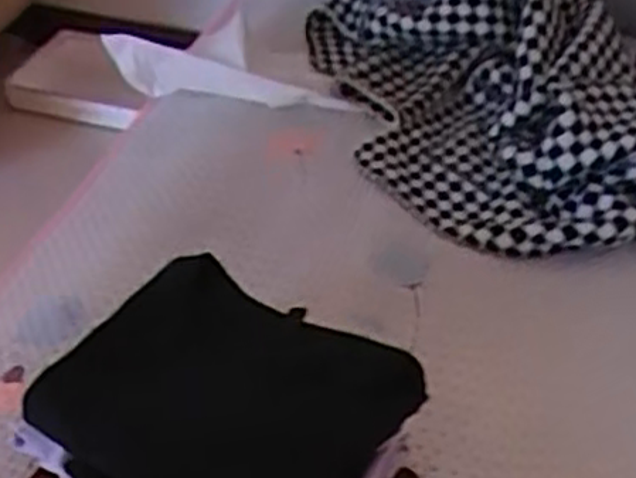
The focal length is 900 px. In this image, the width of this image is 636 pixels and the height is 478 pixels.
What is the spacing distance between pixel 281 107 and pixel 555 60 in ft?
1.227

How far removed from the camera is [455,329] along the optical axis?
2.772 feet

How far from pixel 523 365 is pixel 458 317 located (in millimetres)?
79

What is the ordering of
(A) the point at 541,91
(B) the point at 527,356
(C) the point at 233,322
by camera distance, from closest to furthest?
(C) the point at 233,322, (B) the point at 527,356, (A) the point at 541,91

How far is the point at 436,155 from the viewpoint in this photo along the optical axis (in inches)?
44.30

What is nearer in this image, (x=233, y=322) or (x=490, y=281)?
(x=233, y=322)

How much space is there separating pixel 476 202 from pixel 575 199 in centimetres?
11.2

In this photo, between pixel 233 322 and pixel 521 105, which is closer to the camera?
pixel 233 322

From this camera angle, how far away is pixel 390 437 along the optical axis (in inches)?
24.87

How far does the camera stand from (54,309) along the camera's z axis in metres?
0.850

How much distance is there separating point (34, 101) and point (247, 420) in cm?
225.6

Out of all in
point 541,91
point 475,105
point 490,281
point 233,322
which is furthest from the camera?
point 475,105

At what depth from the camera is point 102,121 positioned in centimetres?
233.3

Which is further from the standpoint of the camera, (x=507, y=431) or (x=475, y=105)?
(x=475, y=105)

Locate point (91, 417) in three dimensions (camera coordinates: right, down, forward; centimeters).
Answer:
(-15.2, 12.0, 59.9)

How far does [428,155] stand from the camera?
3.681 feet

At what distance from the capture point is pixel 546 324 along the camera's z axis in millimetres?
868

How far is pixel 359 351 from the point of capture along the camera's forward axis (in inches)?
24.22

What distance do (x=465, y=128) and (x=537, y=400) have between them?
19.57 inches

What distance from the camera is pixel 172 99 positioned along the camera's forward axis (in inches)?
52.15

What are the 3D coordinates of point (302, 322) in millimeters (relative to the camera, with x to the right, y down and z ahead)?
(-12, 63, 672)

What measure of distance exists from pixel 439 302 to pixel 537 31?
1.641ft

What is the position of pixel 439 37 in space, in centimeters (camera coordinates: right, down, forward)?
(17.8, -29.4, 131.9)
